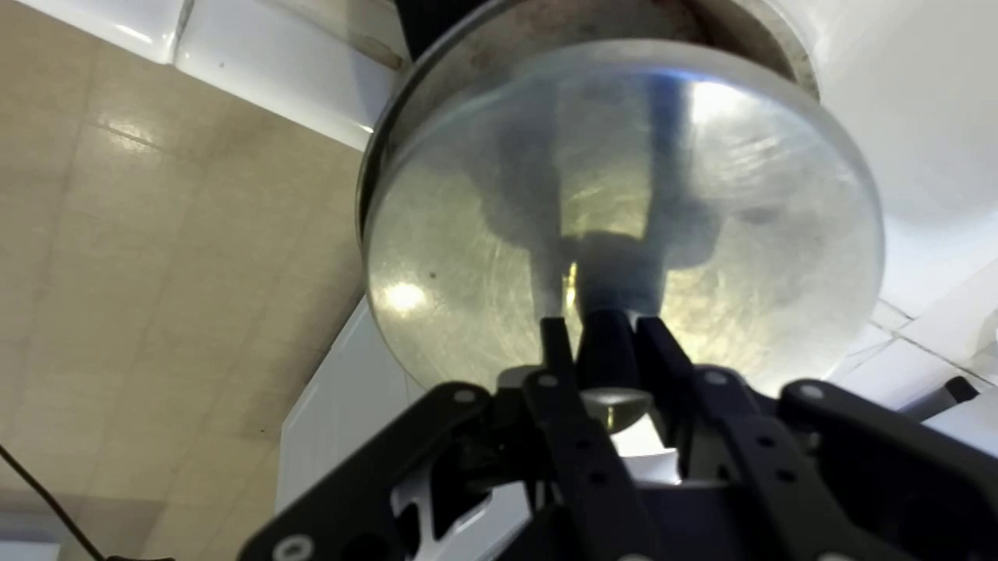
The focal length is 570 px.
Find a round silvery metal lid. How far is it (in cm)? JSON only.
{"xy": [635, 181], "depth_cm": 14.3}
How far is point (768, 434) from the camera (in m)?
0.100
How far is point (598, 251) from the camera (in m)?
0.156
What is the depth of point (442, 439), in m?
0.106
